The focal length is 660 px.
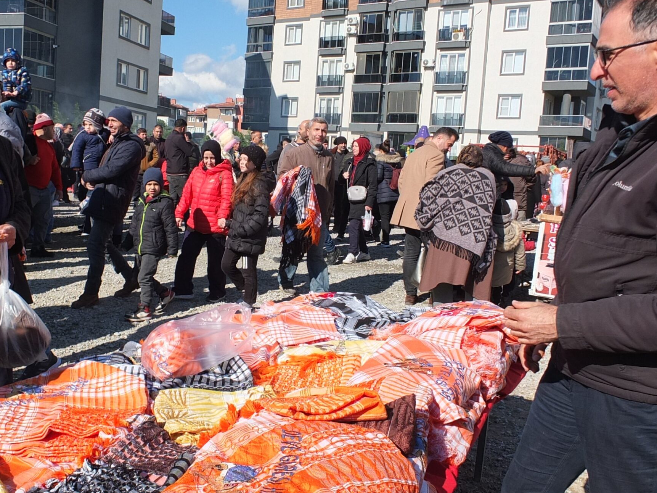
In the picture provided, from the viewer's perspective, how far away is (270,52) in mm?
52503

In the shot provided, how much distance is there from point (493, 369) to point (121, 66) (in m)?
38.1

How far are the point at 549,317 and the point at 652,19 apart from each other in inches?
34.5

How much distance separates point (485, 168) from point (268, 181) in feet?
7.08

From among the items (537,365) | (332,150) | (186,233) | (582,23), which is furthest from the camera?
(582,23)

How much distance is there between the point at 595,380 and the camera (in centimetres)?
203

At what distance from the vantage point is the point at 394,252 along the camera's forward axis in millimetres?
12133

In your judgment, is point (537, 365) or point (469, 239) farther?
point (469, 239)

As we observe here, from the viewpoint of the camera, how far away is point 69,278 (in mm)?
7874

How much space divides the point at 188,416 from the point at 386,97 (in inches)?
1821

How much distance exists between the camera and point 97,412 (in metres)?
2.56

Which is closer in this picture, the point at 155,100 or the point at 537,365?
the point at 537,365

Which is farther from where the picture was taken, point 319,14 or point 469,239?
point 319,14

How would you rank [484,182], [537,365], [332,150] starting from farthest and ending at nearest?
1. [332,150]
2. [484,182]
3. [537,365]

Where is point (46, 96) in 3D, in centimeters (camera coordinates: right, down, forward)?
(-1433, -762, 3262)

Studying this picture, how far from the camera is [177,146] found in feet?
35.9

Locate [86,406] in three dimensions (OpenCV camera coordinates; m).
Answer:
(-0.97, 0.64, 2.57)

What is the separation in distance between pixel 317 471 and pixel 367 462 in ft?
0.56

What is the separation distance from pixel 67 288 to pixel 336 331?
15.8 feet

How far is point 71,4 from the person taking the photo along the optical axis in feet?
111

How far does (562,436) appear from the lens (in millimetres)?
2226

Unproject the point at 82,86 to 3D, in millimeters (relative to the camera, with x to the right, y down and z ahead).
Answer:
(-13364, -8721, 35065)

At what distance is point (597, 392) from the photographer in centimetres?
204
